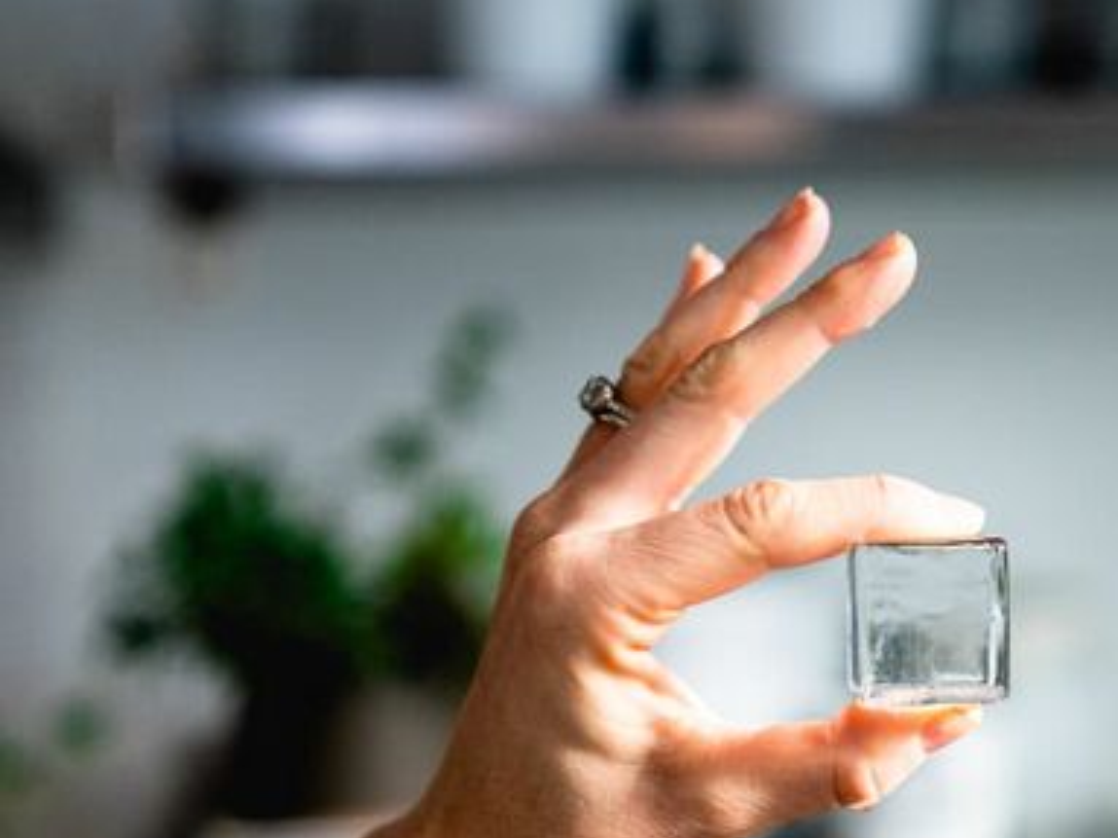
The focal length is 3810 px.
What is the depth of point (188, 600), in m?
1.951
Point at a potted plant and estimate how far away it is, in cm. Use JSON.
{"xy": [325, 600], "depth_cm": 193.5}
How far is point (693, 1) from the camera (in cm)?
193.5
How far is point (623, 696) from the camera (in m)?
1.089
